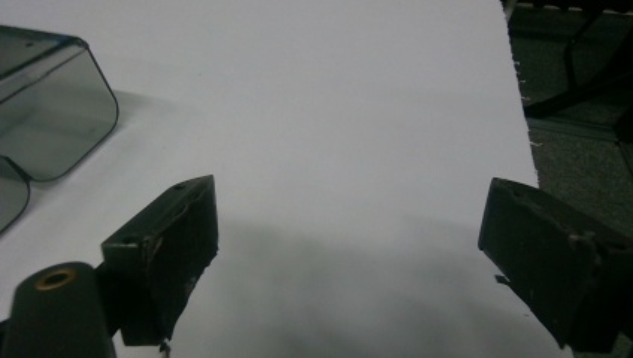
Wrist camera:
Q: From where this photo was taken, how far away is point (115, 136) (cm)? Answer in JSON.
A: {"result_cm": 18}
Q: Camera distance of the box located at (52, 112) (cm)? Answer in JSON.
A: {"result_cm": 15}
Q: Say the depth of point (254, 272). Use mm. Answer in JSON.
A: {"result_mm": 130}
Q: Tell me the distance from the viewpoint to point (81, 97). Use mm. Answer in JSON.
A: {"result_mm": 161}
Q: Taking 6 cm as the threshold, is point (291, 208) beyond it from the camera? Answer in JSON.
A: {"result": true}
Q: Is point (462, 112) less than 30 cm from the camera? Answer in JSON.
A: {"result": true}
